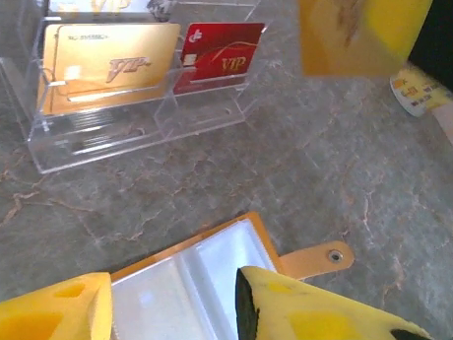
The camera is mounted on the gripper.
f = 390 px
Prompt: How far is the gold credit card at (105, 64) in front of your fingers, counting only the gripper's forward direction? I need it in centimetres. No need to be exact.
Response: approx. 16cm

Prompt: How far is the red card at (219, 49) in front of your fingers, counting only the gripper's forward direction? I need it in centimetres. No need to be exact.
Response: approx. 22cm

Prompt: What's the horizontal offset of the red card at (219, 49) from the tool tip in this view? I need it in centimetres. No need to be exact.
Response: 3cm right

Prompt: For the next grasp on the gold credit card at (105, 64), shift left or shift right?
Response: left

